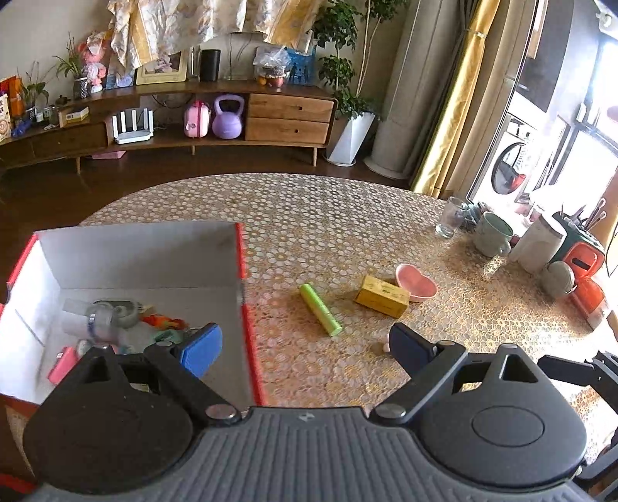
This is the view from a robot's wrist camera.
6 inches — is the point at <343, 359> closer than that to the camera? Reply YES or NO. NO
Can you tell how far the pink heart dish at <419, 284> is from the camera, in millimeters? ~445 millimeters
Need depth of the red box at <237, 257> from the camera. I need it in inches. ~11.0 inches
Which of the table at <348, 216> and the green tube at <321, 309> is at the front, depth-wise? the green tube
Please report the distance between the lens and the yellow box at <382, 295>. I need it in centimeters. ~38.2 centimeters
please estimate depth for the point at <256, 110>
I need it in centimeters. ~146.9 centimeters
